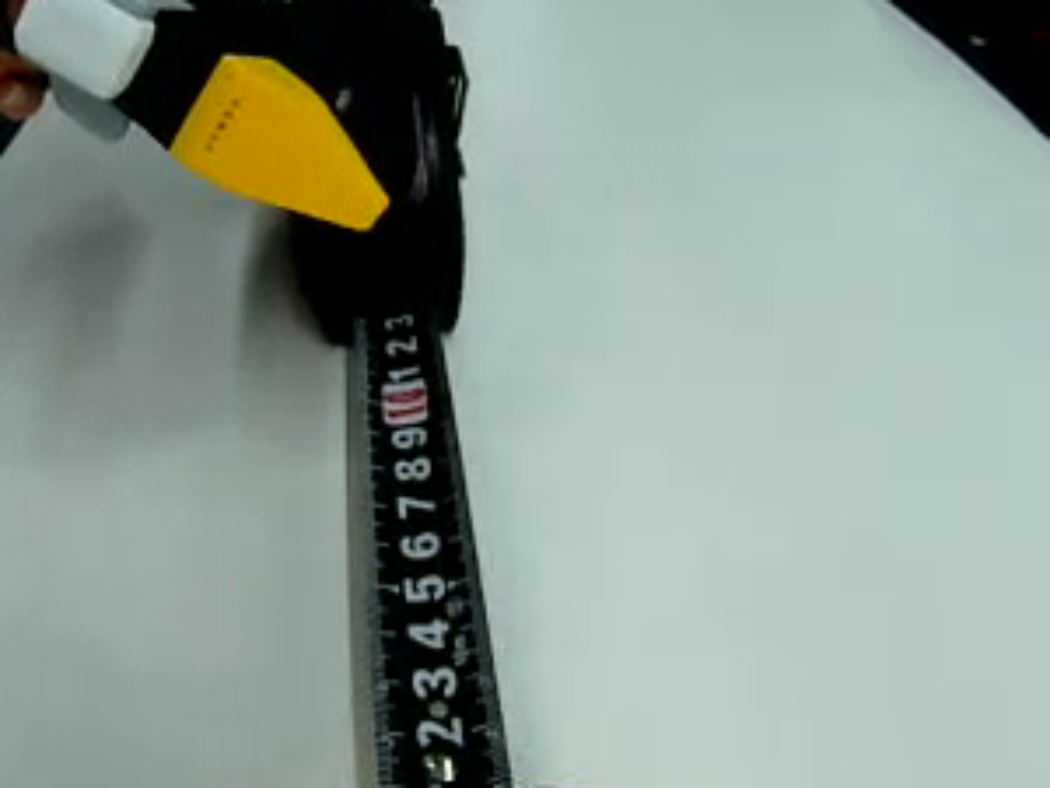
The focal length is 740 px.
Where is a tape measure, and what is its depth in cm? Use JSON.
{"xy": [432, 688], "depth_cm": 12.5}
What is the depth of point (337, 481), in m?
0.183
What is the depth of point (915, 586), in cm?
15.3
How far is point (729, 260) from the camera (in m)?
0.226
